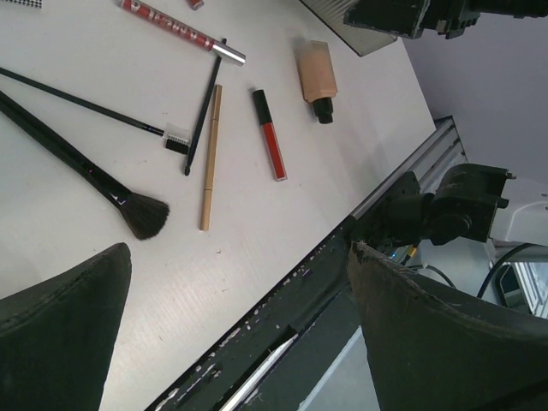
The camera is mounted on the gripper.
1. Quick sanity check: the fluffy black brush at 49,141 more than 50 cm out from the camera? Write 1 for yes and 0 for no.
0
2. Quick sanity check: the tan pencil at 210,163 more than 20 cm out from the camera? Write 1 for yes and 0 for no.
1
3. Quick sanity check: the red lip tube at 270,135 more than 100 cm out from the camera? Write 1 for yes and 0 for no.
0
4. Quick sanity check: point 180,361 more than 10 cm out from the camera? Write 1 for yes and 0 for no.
1
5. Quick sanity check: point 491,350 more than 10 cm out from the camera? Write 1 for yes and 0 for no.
0
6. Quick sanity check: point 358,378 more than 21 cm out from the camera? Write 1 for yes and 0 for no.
1
